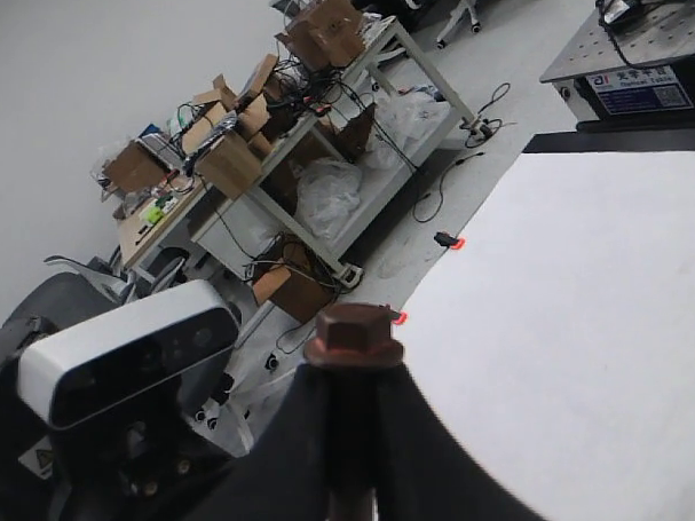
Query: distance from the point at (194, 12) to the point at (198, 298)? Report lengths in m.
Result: 4.80 metres.
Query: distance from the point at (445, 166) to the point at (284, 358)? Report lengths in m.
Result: 1.27 metres.
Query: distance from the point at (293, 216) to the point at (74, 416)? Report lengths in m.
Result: 2.74 metres.
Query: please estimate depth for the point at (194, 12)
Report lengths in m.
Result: 4.40 metres.
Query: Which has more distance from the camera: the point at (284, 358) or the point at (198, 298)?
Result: The point at (284, 358).
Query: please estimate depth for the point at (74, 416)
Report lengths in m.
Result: 0.18 metres.
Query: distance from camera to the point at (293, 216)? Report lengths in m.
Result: 2.90 metres.
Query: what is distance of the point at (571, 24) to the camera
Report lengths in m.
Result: 2.99 metres.
